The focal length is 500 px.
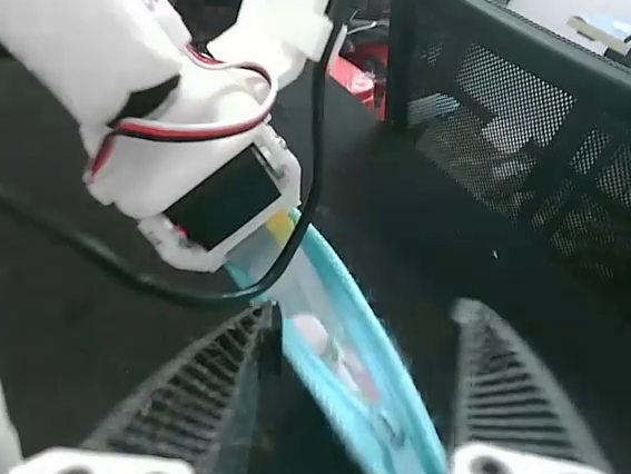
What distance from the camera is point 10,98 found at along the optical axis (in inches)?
20.17

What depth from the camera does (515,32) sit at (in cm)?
46.4

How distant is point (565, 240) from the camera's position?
52.3 cm

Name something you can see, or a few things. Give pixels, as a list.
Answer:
- black mesh rack (530,130)

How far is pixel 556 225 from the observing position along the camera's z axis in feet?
1.719

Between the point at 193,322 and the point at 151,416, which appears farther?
the point at 193,322

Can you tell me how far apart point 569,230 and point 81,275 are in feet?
1.501

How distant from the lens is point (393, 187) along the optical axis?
521 millimetres

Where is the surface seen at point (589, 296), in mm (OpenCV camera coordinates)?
(250, 54, 460)

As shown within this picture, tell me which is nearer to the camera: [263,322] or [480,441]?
[480,441]

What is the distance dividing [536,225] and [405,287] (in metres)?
0.206

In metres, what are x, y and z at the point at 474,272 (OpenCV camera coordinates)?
(0.144, 0.032, 0.454)

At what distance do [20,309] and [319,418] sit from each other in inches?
8.47

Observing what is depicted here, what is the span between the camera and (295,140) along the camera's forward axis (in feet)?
1.823

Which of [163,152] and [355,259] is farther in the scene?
[355,259]

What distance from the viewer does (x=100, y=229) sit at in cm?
41.3

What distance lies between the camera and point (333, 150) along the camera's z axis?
0.550m

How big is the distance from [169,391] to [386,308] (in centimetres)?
32.4
